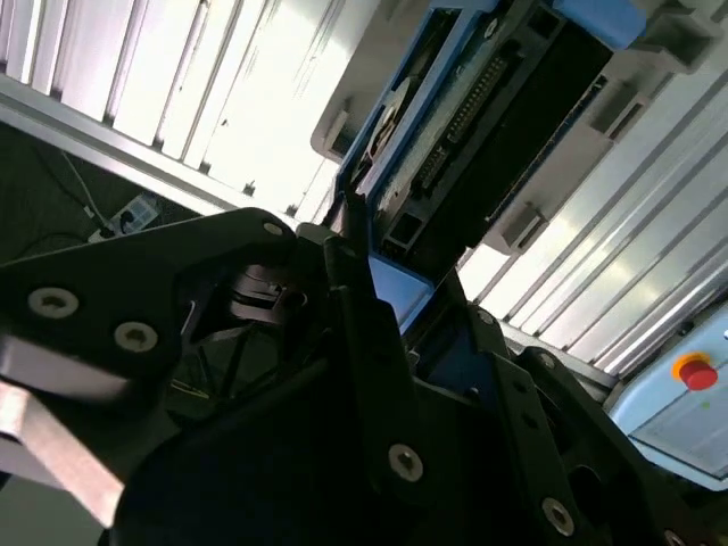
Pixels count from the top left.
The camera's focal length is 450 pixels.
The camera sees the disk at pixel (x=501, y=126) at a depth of 10.4 cm.
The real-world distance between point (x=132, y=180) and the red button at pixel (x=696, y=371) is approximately 54.2 cm.
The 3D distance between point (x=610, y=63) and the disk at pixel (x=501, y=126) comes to 29.1 cm.
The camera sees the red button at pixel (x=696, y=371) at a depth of 42.6 cm.
